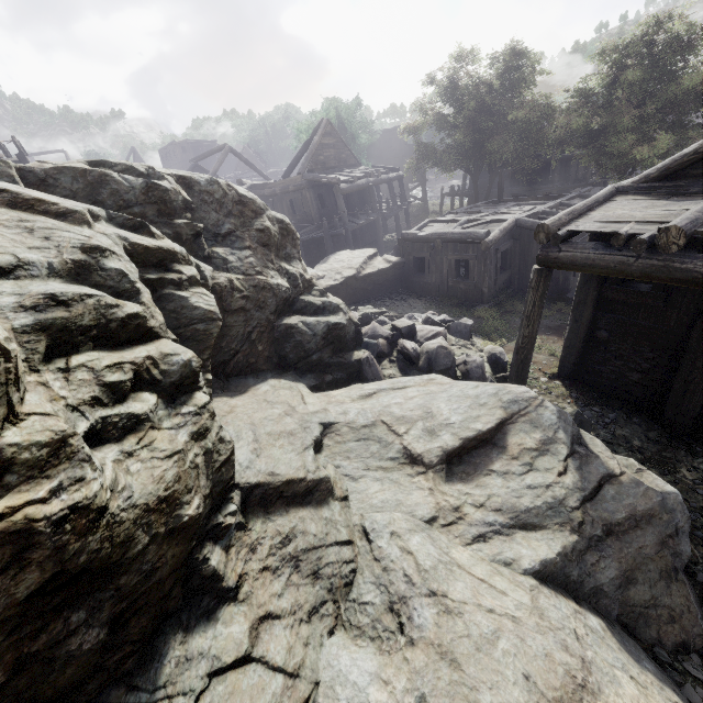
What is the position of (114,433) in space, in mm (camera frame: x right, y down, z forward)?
(-1922, 664, 2854)

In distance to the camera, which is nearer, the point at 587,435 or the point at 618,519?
the point at 618,519

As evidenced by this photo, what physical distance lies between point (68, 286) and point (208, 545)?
9.23ft

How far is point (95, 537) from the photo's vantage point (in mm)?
2174

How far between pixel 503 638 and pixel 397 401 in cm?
408

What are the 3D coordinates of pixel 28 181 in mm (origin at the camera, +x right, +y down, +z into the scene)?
(-4691, -2461, 5098)

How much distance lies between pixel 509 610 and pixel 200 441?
3874mm

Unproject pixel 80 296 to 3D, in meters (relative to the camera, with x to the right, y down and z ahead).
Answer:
(-2.27, -0.47, 2.95)

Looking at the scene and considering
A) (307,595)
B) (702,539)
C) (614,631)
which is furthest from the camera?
(702,539)

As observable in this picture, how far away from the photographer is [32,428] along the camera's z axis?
2.04 m

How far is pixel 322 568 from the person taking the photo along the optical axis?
4277mm

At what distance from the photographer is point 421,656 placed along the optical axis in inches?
134

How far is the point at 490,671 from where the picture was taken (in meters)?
3.29

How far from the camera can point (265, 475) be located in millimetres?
4691

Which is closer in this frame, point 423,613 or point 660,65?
point 423,613

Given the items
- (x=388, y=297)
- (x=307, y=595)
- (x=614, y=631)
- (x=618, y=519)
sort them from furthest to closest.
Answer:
(x=388, y=297)
(x=618, y=519)
(x=614, y=631)
(x=307, y=595)

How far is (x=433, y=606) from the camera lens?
3.78 metres

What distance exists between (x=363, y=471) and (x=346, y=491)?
460 mm

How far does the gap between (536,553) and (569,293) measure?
43.0 feet

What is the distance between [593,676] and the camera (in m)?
3.56

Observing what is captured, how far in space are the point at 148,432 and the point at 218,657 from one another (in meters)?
2.13

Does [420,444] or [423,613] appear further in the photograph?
[420,444]

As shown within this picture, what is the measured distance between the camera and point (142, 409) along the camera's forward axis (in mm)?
3104
